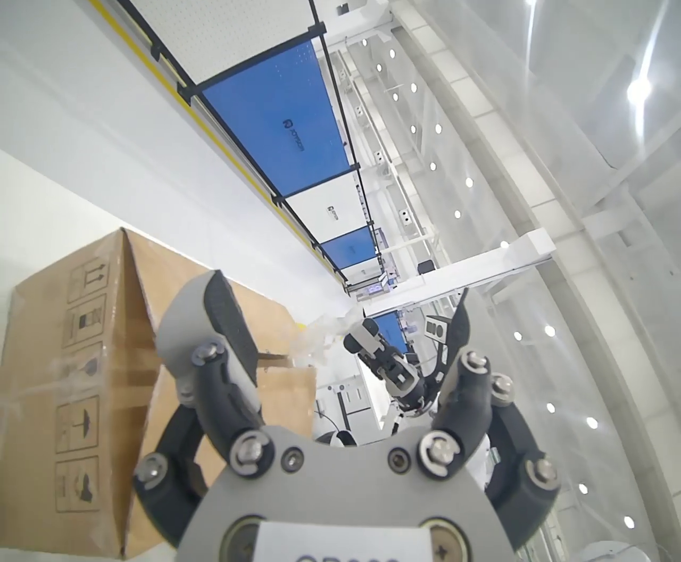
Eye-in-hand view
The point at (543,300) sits seventeen feet from the camera.
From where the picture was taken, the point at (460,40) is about eighteen feet away.
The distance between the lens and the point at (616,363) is thirteen feet.
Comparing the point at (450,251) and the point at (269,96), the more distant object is the point at (450,251).
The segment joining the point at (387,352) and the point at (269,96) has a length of eight feet.
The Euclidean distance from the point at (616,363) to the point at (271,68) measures twenty feet.
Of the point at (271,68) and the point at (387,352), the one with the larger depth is the point at (271,68).
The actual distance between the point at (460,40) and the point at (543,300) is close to twenty feet.
